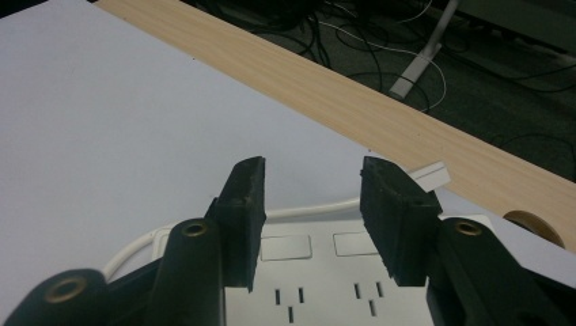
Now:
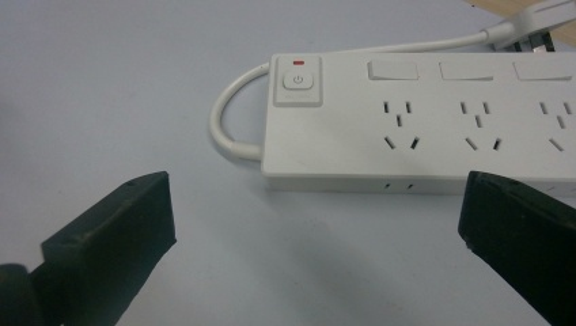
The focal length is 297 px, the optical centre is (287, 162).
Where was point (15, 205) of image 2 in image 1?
out of view
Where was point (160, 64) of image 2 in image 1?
[32, 229]
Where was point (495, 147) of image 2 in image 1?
out of view
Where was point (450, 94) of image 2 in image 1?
[344, 274]
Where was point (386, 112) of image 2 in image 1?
[277, 303]
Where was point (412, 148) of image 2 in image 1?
out of view
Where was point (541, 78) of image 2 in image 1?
hidden
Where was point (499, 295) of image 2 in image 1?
out of view
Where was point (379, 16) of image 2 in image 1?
[282, 163]
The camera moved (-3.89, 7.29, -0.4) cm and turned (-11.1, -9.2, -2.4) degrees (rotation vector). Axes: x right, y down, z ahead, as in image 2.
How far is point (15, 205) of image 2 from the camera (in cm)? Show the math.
Match in image 1: out of view, so can't triangulate
Depth ≈ 18.5 cm
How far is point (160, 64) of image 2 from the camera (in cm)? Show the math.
Match in image 1: (32, 229)
Lens distortion: small
With the camera's turn undone = (32, 229) rotated by (11.1, 9.2, 2.4) degrees = (108, 158)
Disparity in y = 158 - 64 = 94 px
Pixels from centre = 158 - 162 = -4 px
Depth = (focal length × move down - pixels from centre × move ahead) / disparity = (297 × 7.29 - (-4) × (-0.4)) / 94 = (2165.13 - 1.6) / 94 = 2163.53 / 94 = 23.0 cm
